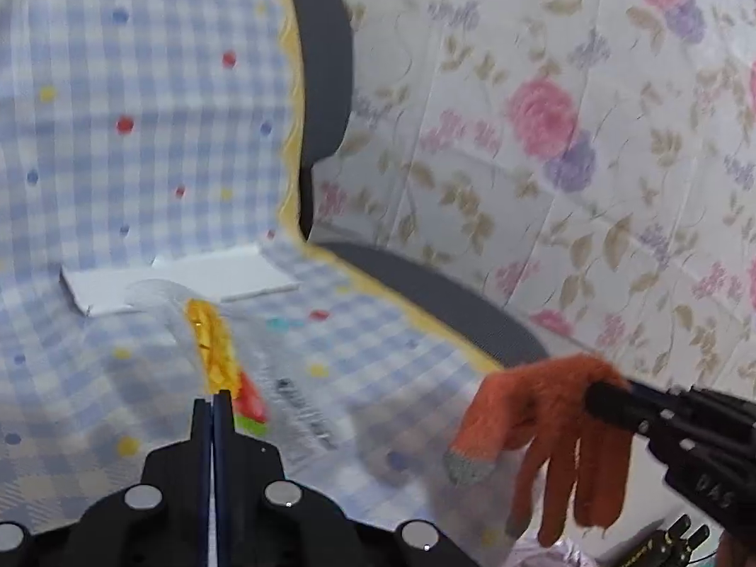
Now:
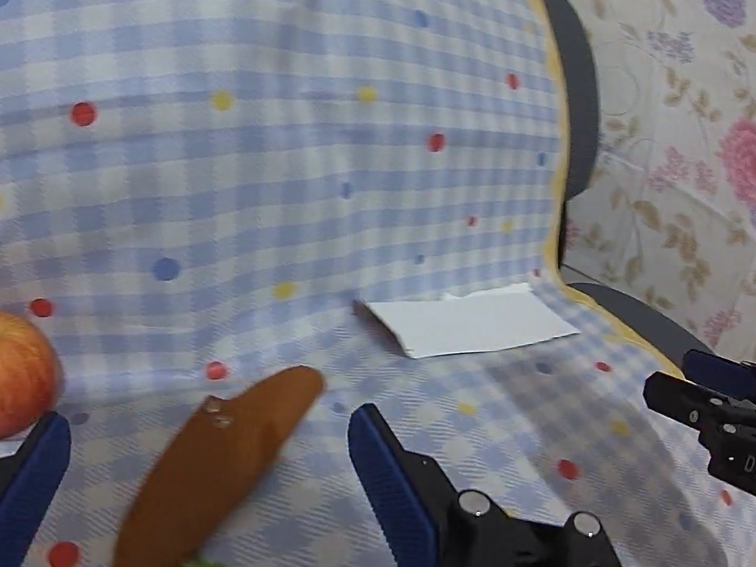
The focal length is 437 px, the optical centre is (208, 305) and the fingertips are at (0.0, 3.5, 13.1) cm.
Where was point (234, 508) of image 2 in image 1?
out of view
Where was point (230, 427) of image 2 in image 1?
out of view
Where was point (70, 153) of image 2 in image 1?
out of view
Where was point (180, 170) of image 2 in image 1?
out of view
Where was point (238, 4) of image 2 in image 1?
out of view
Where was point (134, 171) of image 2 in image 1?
out of view
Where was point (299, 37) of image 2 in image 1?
out of view
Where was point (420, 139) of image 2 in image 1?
[107, 124]
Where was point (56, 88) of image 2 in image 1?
out of view
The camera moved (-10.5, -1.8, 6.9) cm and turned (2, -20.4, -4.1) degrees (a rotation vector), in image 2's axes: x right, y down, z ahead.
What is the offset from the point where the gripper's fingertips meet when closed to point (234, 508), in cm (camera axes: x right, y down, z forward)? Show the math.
Same point in image 1: out of view, so can't triangulate
Depth ≈ 17.6 cm
Right of the camera ≈ 1.1 cm
Down from the camera ≈ 8.9 cm
From the fingertips = (right, down, depth) - fingertips = (1.1, 8.9, 17.6) - (0.0, 3.5, 13.1) = (1.1, 5.4, 4.5) cm
Is that point where the fingertips would close? no
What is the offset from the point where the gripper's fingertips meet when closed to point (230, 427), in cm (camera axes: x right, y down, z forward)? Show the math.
Same point in image 1: out of view, so can't triangulate
Depth ≈ 20.4 cm
Right of the camera = (x - centre x) * depth / focal length = (230 - 208) * 20.4 / 437 = 1.0 cm
Down from the camera = (y - centre y) * depth / focal length = (427 - 305) * 20.4 / 437 = 5.7 cm
From the fingertips = (right, down, depth) - fingertips = (1.0, 5.7, 20.4) - (0.0, 3.5, 13.1) = (1.0, 2.2, 7.3) cm
Is that point where the fingertips would close? no
